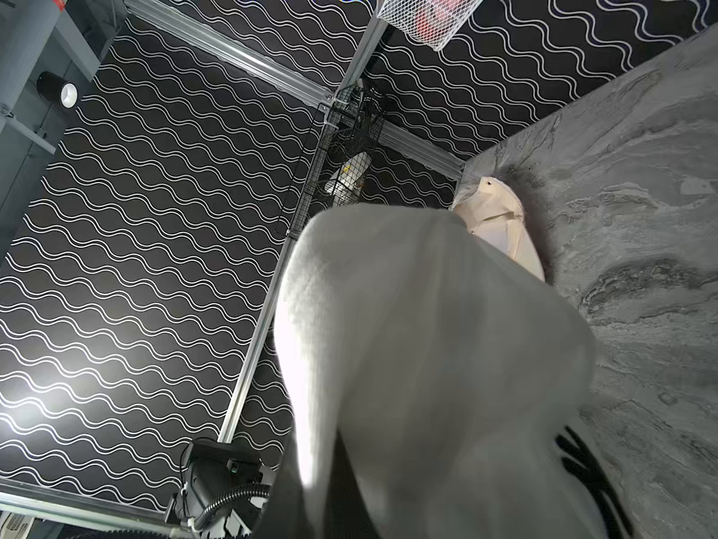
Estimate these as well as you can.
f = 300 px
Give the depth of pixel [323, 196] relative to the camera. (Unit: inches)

Approx. 31.4 inches

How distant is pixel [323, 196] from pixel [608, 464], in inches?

Approx. 26.8 inches

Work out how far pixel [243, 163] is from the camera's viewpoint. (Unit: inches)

Approx. 29.4 inches

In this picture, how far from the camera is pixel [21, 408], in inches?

Approx. 21.5 inches

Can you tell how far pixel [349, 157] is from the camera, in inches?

Approx. 31.5 inches

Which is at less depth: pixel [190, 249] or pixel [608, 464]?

Pixel [608, 464]

